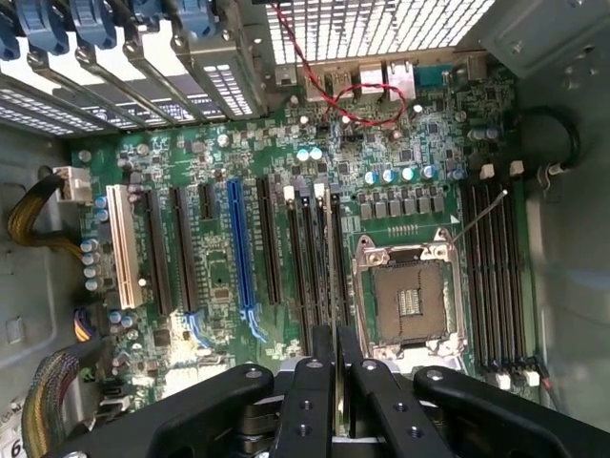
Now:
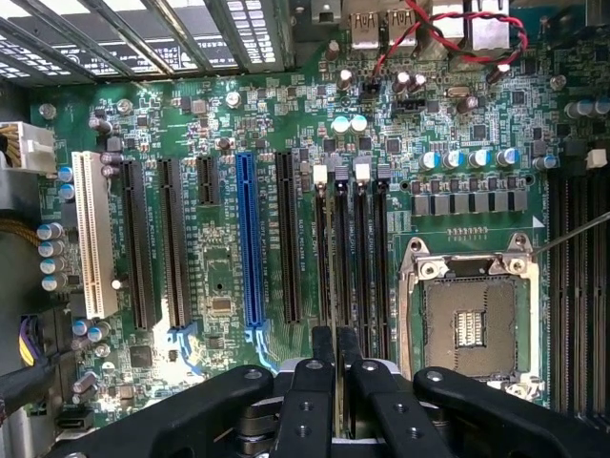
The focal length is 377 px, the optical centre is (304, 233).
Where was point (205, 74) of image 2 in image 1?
[201, 123]
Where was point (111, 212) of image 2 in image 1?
[134, 228]
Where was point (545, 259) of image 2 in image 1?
[462, 246]
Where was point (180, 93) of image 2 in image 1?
[183, 137]
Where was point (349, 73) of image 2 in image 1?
[306, 118]
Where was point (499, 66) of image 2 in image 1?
[414, 107]
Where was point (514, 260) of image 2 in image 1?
[437, 248]
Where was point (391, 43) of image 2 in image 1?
[334, 96]
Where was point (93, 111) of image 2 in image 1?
[119, 154]
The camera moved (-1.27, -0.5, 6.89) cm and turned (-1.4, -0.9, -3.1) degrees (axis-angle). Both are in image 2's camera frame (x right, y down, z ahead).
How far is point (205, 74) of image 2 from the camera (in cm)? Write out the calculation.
In image 1: (201, 123)
Lens distortion: small
Without the rotation = (201, 123) rotated by (1.4, 0.9, 3.1) degrees = (213, 108)
Disparity in y = 108 - 74 = 34 px
Pixels from centre = 108 - 233 = -125 px
Depth = (focal length × move down - pixels from centre × move ahead) / disparity = (377 × (-0.5) - (-125) × 6.89) / 34 = (-188.5 - (-861.25)) / 34 = 672.75 / 34 = 19.8 cm
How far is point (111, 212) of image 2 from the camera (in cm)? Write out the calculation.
In image 1: (134, 228)
Lens distortion: small
Without the rotation = (134, 228) rotated by (1.4, 0.9, 3.1) degrees = (142, 210)
Disparity in x = 142 - 111 = 31 px
Pixels from centre = 142 - 304 = -162 px
Depth = (focal length × move right - pixels from centre × move ahead) / disparity = (377 × (-1.27) - (-162) × 6.89) / 31 = (-478.79 - (-1116.18)) / 31 = 637.39 / 31 = 20.6 cm
